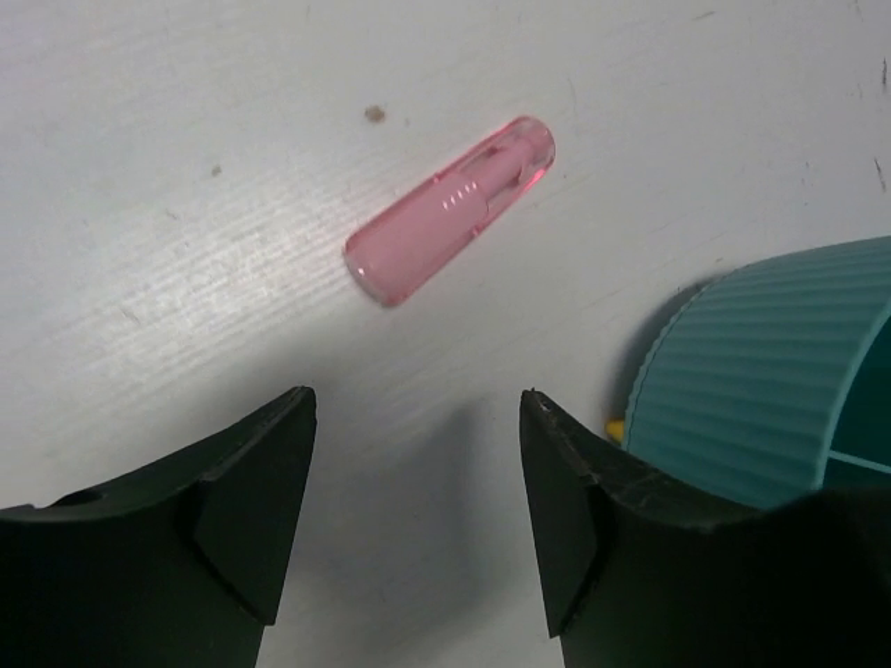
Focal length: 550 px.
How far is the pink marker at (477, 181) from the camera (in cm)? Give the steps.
Real size: about 8.7 cm
Edge pixels: (359, 284), (543, 124)
Size in pixels = sqrt((543 - 359)^2 + (284 - 124)^2) = 244 px
Depth = focal length * real size / size in pixels = 550 * 8.7 / 244 = 19.6 cm
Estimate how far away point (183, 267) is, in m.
0.171
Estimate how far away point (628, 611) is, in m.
0.066
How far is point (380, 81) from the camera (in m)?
0.185
